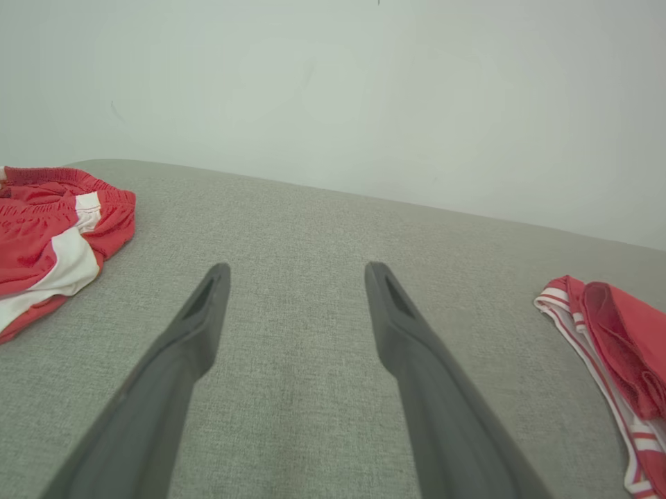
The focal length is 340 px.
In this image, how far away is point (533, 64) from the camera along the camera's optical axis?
22.23 inches

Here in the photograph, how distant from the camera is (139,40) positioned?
1.591 ft

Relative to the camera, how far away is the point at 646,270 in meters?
0.453

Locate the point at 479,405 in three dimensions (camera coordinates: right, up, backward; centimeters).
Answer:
(2.7, -2.9, -6.3)

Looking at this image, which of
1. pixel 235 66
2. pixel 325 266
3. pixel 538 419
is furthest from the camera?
pixel 235 66

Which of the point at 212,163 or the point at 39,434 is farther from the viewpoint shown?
the point at 212,163

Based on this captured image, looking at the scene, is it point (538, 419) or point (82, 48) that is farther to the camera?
point (82, 48)

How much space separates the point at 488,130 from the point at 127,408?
675 millimetres

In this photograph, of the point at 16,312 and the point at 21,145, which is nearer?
the point at 16,312

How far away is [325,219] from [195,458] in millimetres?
261

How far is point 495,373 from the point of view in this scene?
0.237 metres

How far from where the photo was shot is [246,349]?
206 mm

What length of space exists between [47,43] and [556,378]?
773 millimetres

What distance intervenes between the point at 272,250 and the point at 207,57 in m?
0.399

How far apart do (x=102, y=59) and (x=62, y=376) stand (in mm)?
542

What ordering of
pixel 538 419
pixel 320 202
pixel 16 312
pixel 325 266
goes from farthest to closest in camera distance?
1. pixel 320 202
2. pixel 325 266
3. pixel 538 419
4. pixel 16 312

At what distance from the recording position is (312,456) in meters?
0.168

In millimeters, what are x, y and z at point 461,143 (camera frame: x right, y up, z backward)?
(224, 188, -618)

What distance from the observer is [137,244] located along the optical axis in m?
0.264

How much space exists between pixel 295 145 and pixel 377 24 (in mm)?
218

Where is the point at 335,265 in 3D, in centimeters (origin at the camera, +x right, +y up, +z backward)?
(0.2, -1.4, -29.5)

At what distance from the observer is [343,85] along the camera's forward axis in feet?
1.809

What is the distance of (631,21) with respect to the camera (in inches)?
21.49
